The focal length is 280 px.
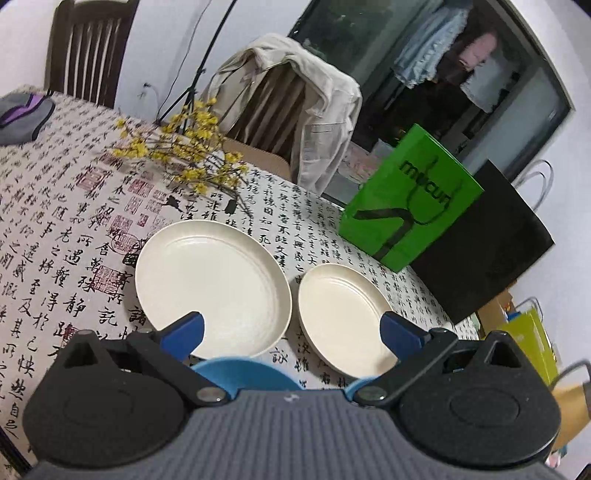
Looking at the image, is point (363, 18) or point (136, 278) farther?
point (363, 18)

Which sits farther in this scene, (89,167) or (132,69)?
(132,69)

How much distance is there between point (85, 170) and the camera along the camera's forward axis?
34.0 cm

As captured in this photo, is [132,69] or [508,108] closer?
[132,69]

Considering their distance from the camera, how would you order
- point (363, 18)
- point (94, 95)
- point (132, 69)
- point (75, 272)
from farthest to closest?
point (363, 18), point (132, 69), point (94, 95), point (75, 272)

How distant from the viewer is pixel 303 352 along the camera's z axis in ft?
1.148

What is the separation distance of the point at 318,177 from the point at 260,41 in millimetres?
662

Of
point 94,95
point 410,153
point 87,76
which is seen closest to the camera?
point 410,153

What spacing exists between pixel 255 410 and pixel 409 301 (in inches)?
22.68

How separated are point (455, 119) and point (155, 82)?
11.982 feet

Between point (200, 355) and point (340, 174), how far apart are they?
2705 mm

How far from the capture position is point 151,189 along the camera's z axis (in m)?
0.393

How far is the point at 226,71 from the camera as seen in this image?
0.895 m

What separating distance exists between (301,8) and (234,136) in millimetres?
1032

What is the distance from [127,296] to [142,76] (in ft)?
4.569

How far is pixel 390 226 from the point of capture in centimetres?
54.2

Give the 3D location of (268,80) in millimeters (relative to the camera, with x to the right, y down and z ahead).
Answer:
(-98, -675, 980)

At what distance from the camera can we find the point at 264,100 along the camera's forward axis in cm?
104.1

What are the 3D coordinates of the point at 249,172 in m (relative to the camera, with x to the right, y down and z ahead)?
(-0.091, -0.156, 0.566)

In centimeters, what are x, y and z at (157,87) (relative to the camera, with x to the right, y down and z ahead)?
(-78.6, -92.5, 127.7)

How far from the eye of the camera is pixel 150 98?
4.203ft

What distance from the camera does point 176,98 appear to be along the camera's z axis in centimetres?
140.9

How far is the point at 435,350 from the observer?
0.255ft
